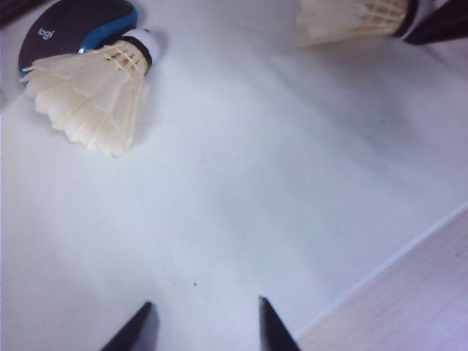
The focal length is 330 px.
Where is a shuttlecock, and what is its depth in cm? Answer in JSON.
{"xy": [88, 91], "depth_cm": 17.7}
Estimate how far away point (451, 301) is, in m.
0.219
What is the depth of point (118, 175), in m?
0.213
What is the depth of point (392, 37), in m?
0.230
